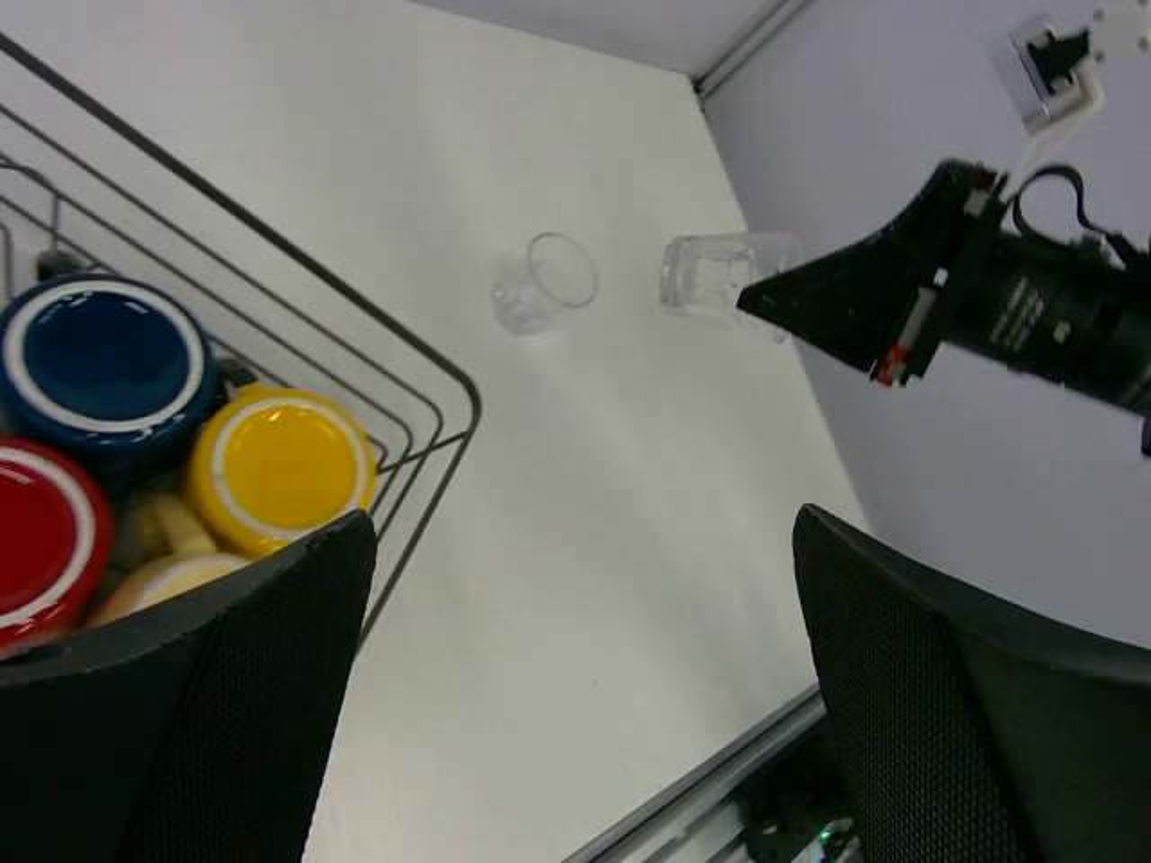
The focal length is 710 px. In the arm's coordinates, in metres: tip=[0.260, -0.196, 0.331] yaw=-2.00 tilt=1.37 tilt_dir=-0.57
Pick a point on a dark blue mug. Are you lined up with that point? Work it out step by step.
Dark blue mug: at (105, 360)
Where the gripper would land if lowered vertically: (253, 674)
Error right in the image ~ -0.104 m
Error up in the image ~ 0.110 m
Image right, in the arm's axes = (cos(yaw), sin(yaw)) = (cos(-2.00), sin(-2.00)) = (-0.416, -0.909)
Image up, in the arm's axes = (-sin(yaw), cos(yaw)) = (0.909, -0.416)
Move = error right * image right + error up * image up = -0.104 * (-0.416, -0.909) + 0.110 * (0.909, -0.416) = (0.143, 0.049) m
Goal = tip + move = (0.260, -0.196) + (0.143, 0.049) = (0.403, -0.147) m
Length of the move = sqrt(0.143**2 + 0.049**2) = 0.151 m
Lined up (within 0.02 m)? 0.151 >= 0.02, so no
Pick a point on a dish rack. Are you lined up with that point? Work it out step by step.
Dish rack: at (110, 198)
Where the gripper would land if lowered vertically: (253, 674)
Error right in the image ~ -0.135 m
Error up in the image ~ 0.264 m
Image right, in the arm's axes = (cos(yaw), sin(yaw)) = (cos(-2.00), sin(-2.00)) = (-0.416, -0.909)
Image up, in the arm's axes = (-sin(yaw), cos(yaw)) = (0.909, -0.416)
Move = error right * image right + error up * image up = -0.135 * (-0.416, -0.909) + 0.264 * (0.909, -0.416) = (0.296, 0.013) m
Goal = tip + move = (0.260, -0.196) + (0.296, 0.013) = (0.556, -0.183) m
Length of the move = sqrt(0.296**2 + 0.013**2) = 0.296 m
Lined up (within 0.02 m)? 0.296 >= 0.02, so no
